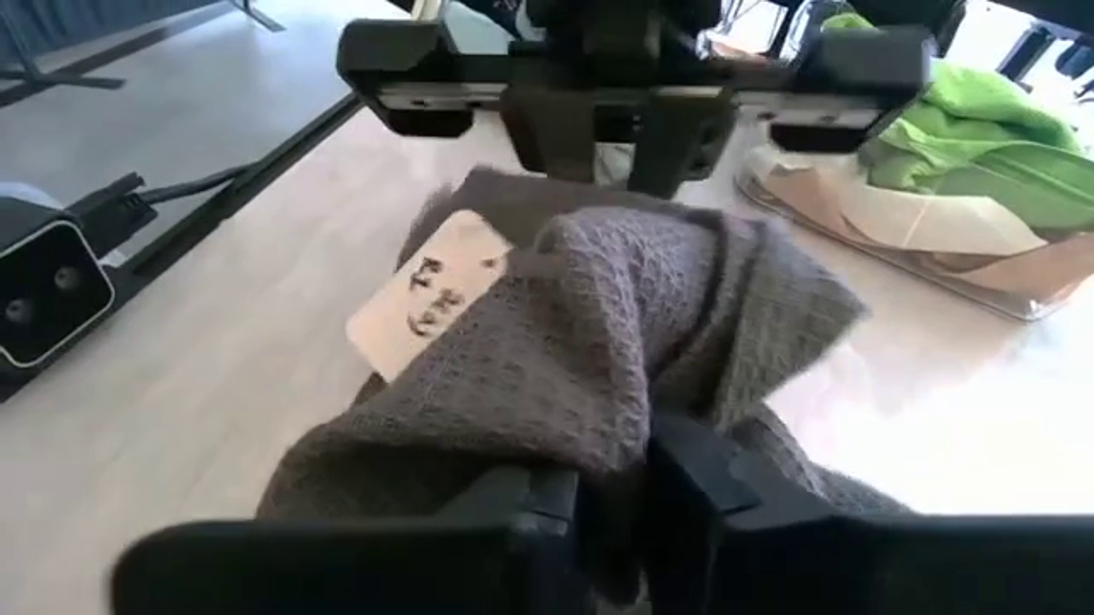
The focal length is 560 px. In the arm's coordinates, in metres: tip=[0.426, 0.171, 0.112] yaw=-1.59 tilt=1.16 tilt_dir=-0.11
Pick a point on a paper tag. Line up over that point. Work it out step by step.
Paper tag: pixel (453, 270)
Spot straight below the gripper: (611, 405)
Gap right in the image ≈ -0.037 m
Gap up in the image ≈ 0.053 m
Image right, in the arm's axes = (cos(yaw), sin(yaw)) = (cos(-1.59), sin(-1.59)) = (-0.019, -1.000)
Image up, in the arm's axes = (-sin(yaw), cos(yaw)) = (1.000, -0.019)
Move = gap right · image right + gap up · image up = -0.037 · (-0.019, -1.000) + 0.053 · (1.000, -0.019) = (0.054, 0.036) m
New position = tip + move = (0.426, 0.171) + (0.054, 0.036) = (0.480, 0.207) m
Length of the move = √(0.054² + 0.036²) = 0.065 m
Lined up to begin with (within 0.02 m)? 0.065 ≥ 0.02, so no
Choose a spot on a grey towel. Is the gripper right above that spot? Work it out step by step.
Grey towel: pixel (658, 310)
Spot straight below the gripper: (611, 405)
Gap right in the image ≈ 0.006 m
Gap up in the image ≈ 0.012 m
Image right, in the arm's axes = (cos(yaw), sin(yaw)) = (cos(-1.59), sin(-1.59)) = (-0.019, -1.000)
Image up, in the arm's axes = (-sin(yaw), cos(yaw)) = (1.000, -0.019)
Move = gap right · image right + gap up · image up = 0.006 · (-0.019, -1.000) + 0.012 · (1.000, -0.019) = (0.012, -0.006) m
New position = tip + move = (0.426, 0.171) + (0.012, -0.006) = (0.438, 0.165) m
Length of the move = √(0.012² + (-0.006)²) = 0.013 m
Lined up (within 0.02 m)? 0.013 < 0.02, so yes
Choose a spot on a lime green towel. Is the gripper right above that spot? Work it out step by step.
Lime green towel: pixel (975, 142)
Spot straight below the gripper: (611, 405)
Gap right in the image ≈ 0.254 m
Gap up in the image ≈ 0.248 m
Image right, in the arm's axes = (cos(yaw), sin(yaw)) = (cos(-1.59), sin(-1.59)) = (-0.019, -1.000)
Image up, in the arm's axes = (-sin(yaw), cos(yaw)) = (1.000, -0.019)
Move = gap right · image right + gap up · image up = 0.254 · (-0.019, -1.000) + 0.248 · (1.000, -0.019) = (0.243, -0.259) m
New position = tip + move = (0.426, 0.171) + (0.243, -0.259) = (0.669, -0.088) m
Length of the move = √(0.243² + (-0.259)²) = 0.355 m
Lined up (within 0.02 m)? 0.355 ≥ 0.02, so no
